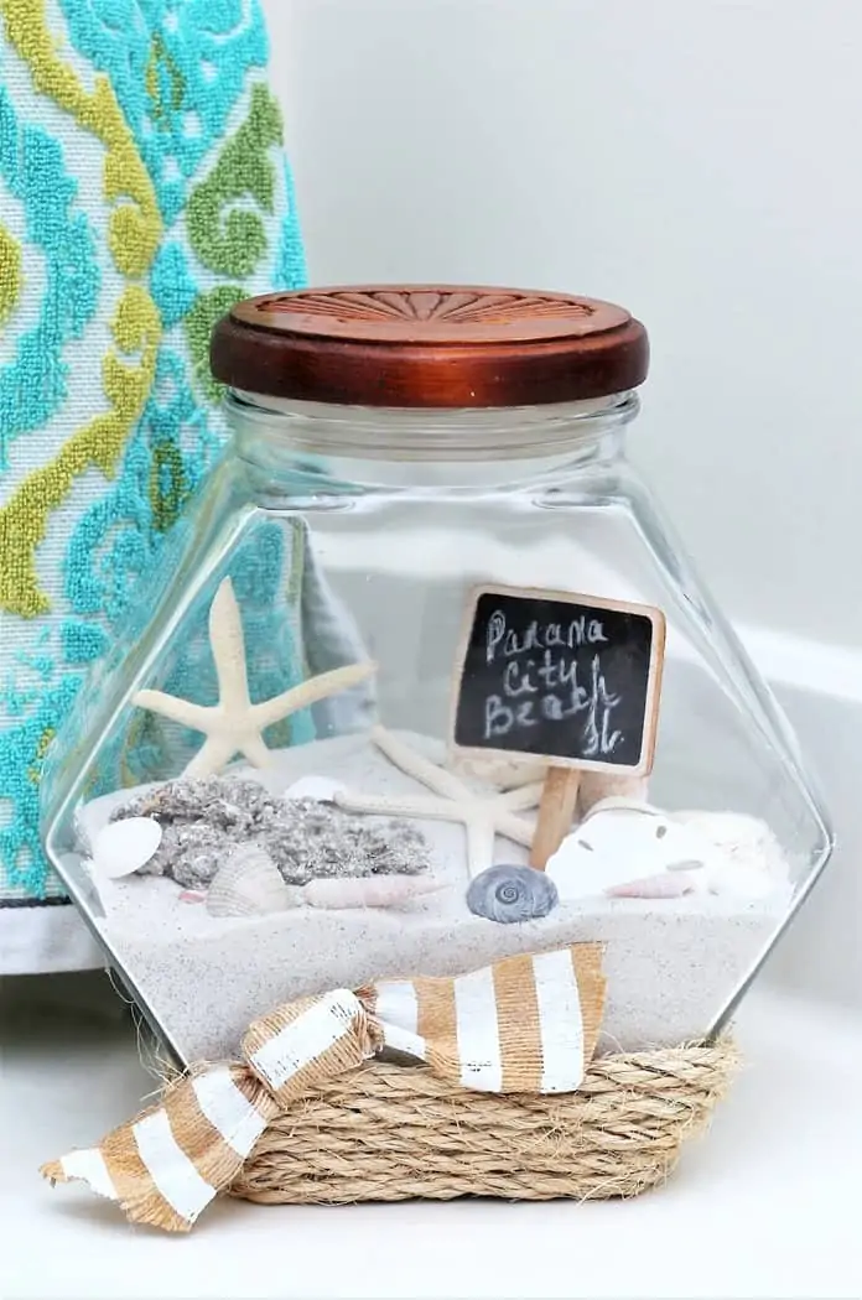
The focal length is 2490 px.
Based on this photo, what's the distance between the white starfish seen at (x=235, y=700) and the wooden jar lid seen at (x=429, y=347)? Approximately 11.0 centimeters.
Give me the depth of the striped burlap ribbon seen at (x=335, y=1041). Somewhere near 62.1 centimeters.
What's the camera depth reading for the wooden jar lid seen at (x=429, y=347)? 60.7 centimeters from the camera.
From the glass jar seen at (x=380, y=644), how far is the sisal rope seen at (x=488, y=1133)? The distance is about 12.8 centimeters.
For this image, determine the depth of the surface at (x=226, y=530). I'd estimate 64.4 centimeters.
